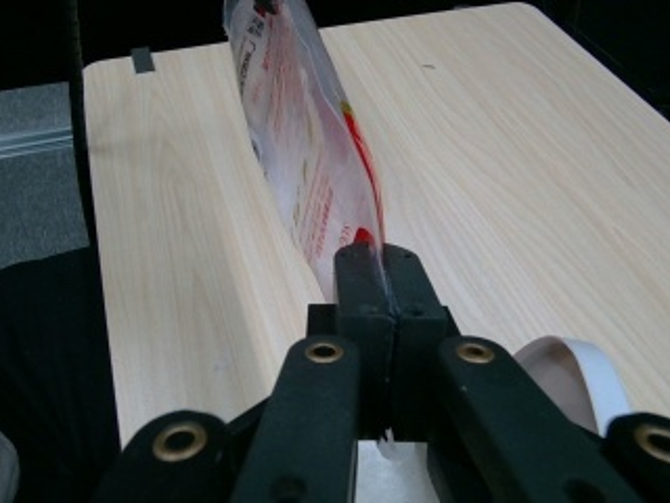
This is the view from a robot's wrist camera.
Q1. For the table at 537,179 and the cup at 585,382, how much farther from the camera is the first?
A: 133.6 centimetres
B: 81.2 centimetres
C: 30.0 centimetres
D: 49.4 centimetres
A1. C

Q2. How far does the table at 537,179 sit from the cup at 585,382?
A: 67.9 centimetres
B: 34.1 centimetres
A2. B

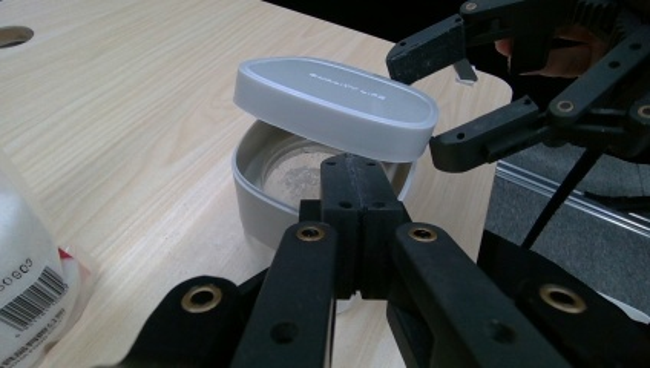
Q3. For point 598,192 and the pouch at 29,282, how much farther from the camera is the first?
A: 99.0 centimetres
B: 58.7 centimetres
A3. A

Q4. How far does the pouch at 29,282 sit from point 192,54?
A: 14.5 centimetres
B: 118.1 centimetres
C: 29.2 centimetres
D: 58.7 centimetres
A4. C

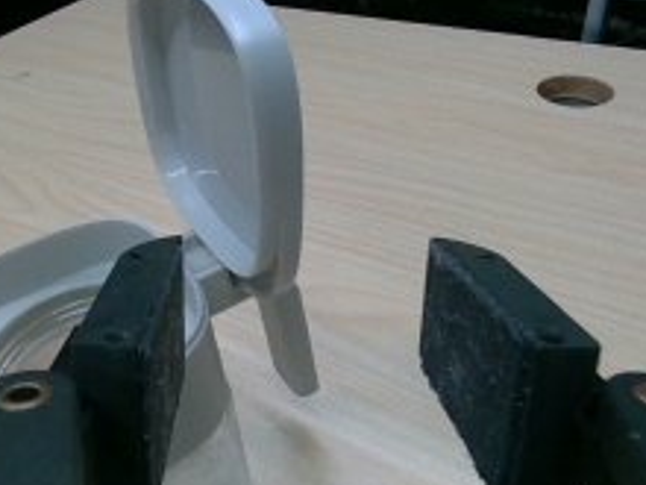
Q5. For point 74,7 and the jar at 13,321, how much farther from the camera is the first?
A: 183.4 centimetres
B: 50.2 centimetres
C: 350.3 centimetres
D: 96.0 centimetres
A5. B

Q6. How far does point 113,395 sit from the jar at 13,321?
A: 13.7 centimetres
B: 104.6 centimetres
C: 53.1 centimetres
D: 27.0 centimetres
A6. A

